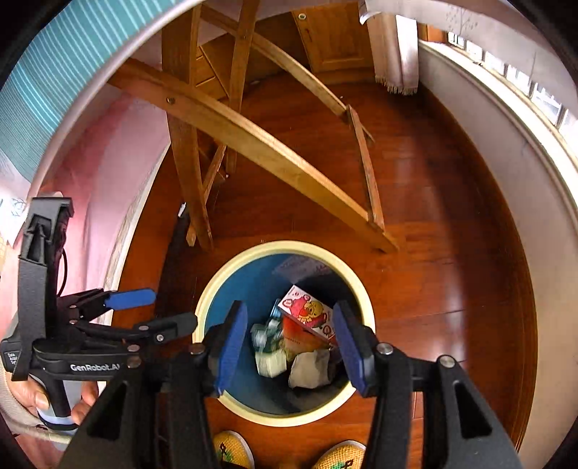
Relative to the camera, the spot at (141, 272) sits at a depth of 41.1 cm.
Relative to the camera, the spot at (197, 280) sits at a depth of 60.1 cm.
The spot at (402, 112) sits 67.6 cm from the camera.
